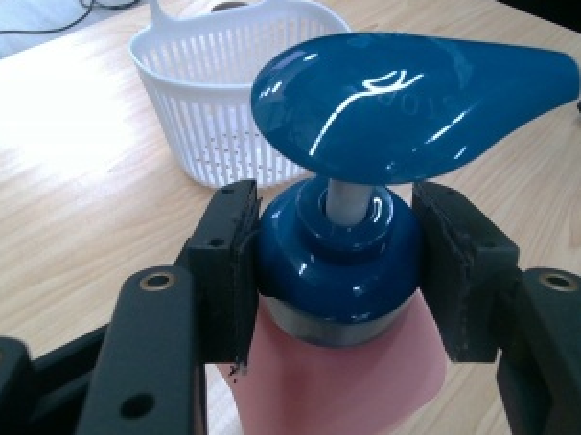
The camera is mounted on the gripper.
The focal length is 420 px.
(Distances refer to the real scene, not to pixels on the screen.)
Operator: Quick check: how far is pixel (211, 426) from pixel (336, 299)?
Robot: Around 17.3 centimeters.
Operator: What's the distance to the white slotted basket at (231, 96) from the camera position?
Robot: Around 23.8 centimeters.
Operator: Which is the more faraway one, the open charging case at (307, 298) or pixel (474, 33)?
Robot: Open charging case not visible.
